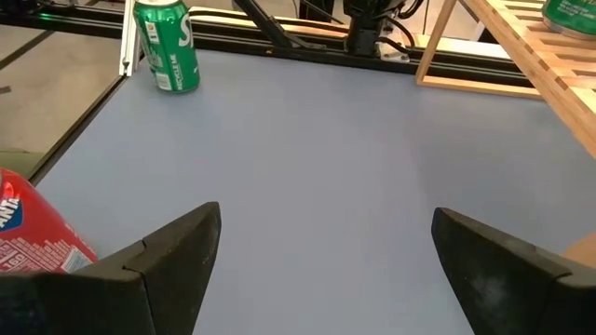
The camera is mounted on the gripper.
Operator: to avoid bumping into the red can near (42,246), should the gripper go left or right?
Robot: Right.
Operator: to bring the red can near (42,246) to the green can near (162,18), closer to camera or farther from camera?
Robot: Farther.
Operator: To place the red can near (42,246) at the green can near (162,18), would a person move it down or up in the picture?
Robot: Up.
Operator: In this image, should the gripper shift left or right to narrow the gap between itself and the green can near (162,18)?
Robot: Left.
